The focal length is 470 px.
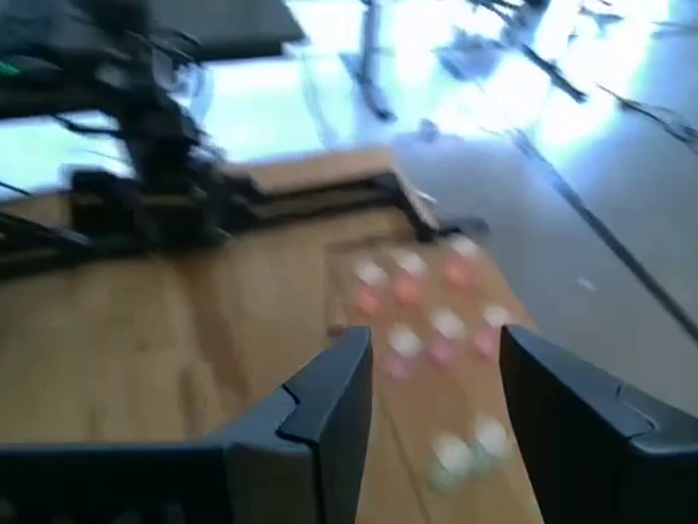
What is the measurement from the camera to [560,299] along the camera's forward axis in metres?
1.82

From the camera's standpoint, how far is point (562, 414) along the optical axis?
72mm

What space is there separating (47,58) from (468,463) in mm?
1029

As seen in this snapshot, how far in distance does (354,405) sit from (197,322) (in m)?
0.65

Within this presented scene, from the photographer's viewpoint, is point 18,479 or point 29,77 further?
point 29,77

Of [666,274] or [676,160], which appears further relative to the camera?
[676,160]

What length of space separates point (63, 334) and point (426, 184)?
183.5cm

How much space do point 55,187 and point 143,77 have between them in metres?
0.43

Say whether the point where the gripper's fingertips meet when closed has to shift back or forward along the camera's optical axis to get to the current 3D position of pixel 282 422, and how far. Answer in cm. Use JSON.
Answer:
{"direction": "back", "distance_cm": 4.3}

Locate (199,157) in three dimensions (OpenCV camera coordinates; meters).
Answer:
(-0.165, -0.117, 0.549)

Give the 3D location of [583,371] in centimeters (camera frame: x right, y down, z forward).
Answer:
(4.0, 1.9, 7.6)

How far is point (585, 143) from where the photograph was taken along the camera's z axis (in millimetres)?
2569

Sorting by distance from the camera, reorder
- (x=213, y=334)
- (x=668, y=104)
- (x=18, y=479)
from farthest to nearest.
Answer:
(x=668, y=104), (x=213, y=334), (x=18, y=479)

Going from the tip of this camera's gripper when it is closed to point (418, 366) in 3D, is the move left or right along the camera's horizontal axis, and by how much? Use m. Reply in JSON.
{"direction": "right", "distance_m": 0.050}

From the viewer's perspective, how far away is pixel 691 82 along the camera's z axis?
3119 millimetres

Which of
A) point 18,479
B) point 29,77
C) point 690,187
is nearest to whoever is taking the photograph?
point 18,479

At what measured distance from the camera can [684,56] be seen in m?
3.41

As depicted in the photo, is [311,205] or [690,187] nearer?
[311,205]

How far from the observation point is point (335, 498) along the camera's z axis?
69 mm

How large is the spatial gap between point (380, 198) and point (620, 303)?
143.7 centimetres

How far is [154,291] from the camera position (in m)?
0.72

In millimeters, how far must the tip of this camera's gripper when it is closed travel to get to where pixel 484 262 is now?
499

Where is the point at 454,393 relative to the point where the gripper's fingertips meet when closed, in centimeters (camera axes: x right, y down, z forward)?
(8.4, 11.4, 35.8)

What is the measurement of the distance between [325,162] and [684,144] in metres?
2.69

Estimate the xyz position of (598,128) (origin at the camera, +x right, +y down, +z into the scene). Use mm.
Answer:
(1489, -796, 2668)

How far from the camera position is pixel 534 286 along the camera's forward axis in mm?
1854

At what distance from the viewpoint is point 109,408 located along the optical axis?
59.9 centimetres
